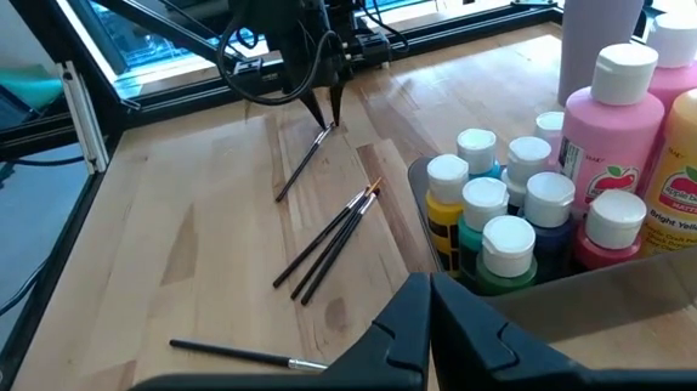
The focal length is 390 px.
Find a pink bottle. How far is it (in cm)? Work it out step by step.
Position in the image: (613, 115)
Opposite edges: (575, 215), (639, 45)
Size in the image = √((639 − 575)² + (215 − 45)²) = 182 px
Real size ≈ 9.9 cm
Depth = focal length × real size ÷ size in the image = 390 × 9.9 ÷ 182 = 21.2 cm
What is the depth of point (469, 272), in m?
0.253
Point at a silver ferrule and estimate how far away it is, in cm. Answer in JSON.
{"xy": [298, 364], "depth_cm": 28.1}
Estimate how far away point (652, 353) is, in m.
0.255
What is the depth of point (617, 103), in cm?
20.8
